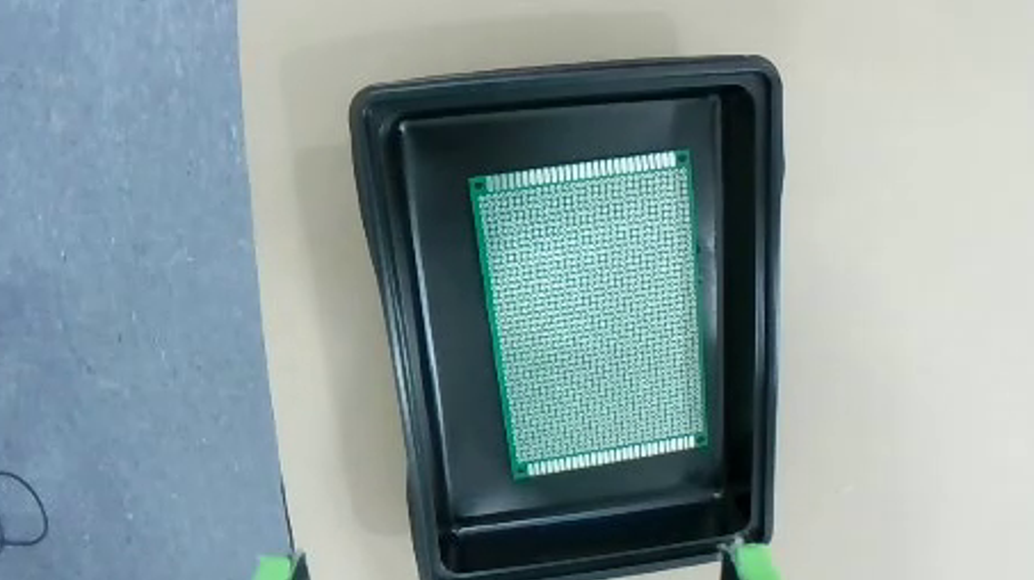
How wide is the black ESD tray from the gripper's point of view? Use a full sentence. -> For the black ESD tray, the width is 13.0cm.
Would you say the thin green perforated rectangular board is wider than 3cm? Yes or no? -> yes
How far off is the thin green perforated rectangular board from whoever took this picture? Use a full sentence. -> The z-distance from the camera to the thin green perforated rectangular board is 29.1cm.
